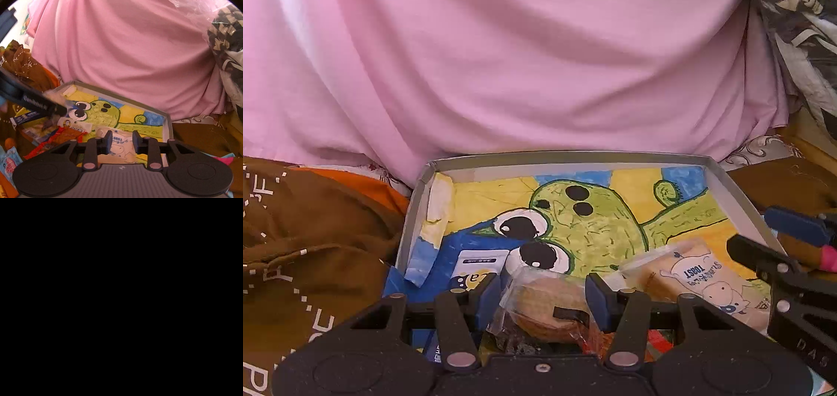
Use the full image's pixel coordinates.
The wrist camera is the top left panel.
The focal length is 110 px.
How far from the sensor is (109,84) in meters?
0.360

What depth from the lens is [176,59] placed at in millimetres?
321

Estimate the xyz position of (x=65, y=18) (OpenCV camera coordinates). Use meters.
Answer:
(-0.221, -0.334, 0.291)

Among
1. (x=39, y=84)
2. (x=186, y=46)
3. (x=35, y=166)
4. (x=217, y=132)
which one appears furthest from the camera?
(x=186, y=46)

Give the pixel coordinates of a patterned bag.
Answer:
[227, 38]

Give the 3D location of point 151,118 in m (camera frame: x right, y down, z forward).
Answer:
(0.086, 0.038, 0.331)

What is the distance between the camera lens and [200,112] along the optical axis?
0.335m

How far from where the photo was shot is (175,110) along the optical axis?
34.7 cm

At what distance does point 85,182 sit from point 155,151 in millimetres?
51

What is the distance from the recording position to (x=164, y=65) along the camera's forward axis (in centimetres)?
32.3

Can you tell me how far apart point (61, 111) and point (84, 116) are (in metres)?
0.136

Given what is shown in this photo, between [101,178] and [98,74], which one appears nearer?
[101,178]

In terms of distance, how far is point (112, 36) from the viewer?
0.328 metres

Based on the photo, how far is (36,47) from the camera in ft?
1.085

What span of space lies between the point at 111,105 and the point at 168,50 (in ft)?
0.883

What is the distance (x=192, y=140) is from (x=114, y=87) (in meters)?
0.276

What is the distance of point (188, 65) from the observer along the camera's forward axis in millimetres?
320

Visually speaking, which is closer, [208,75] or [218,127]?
[218,127]
